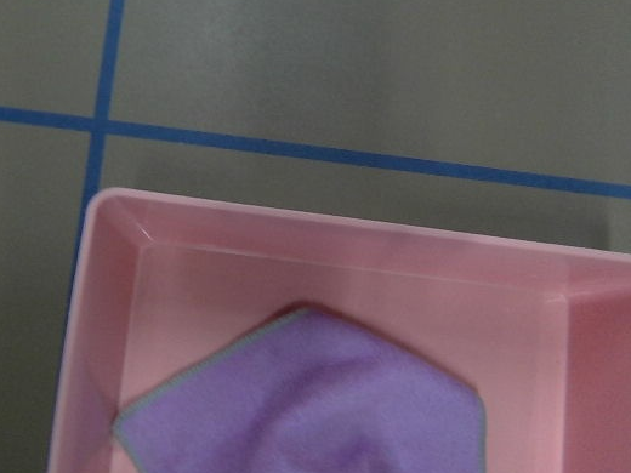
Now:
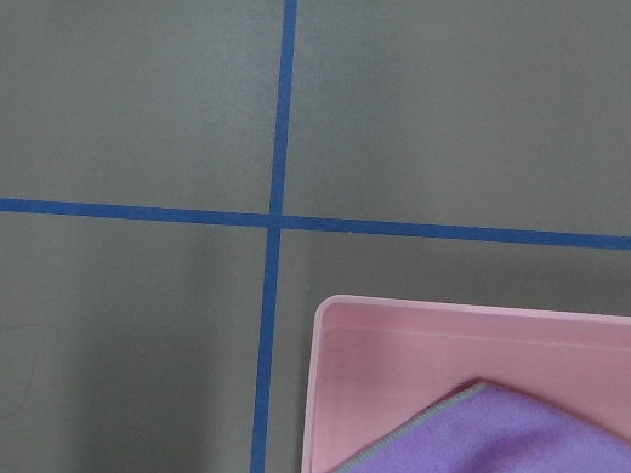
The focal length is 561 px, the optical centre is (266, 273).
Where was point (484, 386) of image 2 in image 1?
[307, 311]
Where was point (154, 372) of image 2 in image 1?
out of view
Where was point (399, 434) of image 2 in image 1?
[216, 358]
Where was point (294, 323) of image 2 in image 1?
hidden
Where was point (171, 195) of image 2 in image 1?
out of view
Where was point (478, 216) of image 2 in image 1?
[319, 135]
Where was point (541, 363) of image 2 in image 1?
[370, 291]
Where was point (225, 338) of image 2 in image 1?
[34, 250]
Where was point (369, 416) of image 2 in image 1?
[186, 339]
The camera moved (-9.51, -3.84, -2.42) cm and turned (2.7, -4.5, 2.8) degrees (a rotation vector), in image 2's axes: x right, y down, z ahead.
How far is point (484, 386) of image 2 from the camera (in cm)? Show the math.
In image 1: (307, 311)
Lens distortion: small
With the camera's turn undone = (307, 311) rotated by (-2.7, 4.5, -2.8) degrees = (354, 335)
Parallax in x = 354 - 484 = -130 px
Pixels from centre = 354 - 266 = 88 px
Depth = (focal length * move right - pixels from centre * move ahead) / parallax = (561 * (-9.51) - 88 * (-2.42)) / (-130) = (-5335.11 - (-212.96)) / (-130) = -5122.15 / (-130) = 39.4 cm
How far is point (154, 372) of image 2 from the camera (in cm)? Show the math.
In image 1: out of view, so can't triangulate
Depth by eye ≈ 40.9 cm
